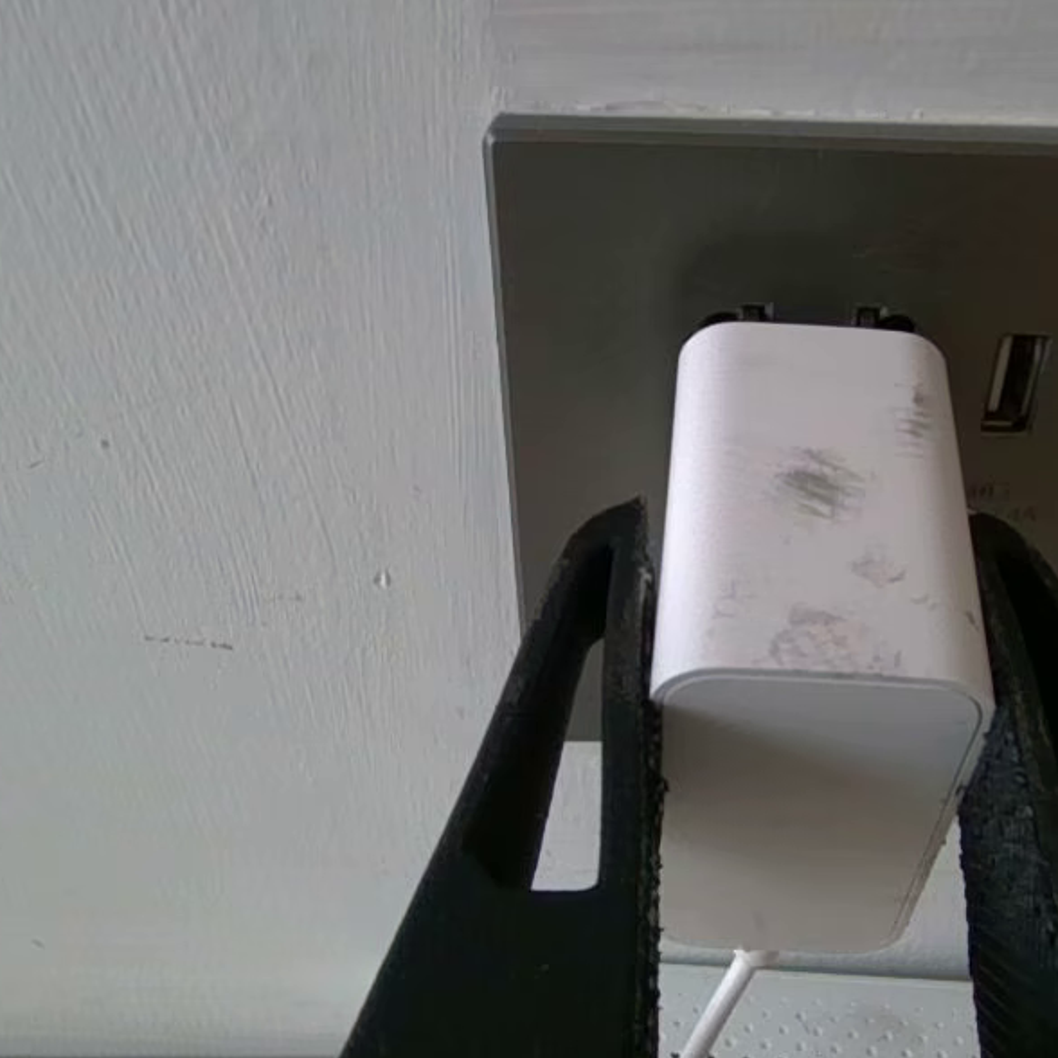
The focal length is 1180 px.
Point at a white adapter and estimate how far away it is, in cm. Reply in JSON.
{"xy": [824, 695], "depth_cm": 9.5}
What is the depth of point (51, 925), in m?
0.206
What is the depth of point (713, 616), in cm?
9.7
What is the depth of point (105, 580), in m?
0.158
